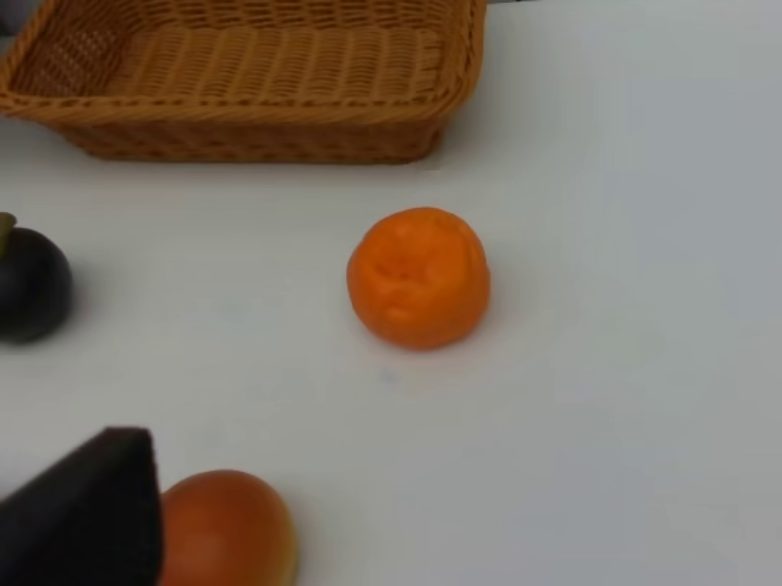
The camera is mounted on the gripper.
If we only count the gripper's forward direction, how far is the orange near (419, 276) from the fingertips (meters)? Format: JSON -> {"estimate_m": 0.284}
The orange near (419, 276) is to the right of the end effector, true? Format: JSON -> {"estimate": false}
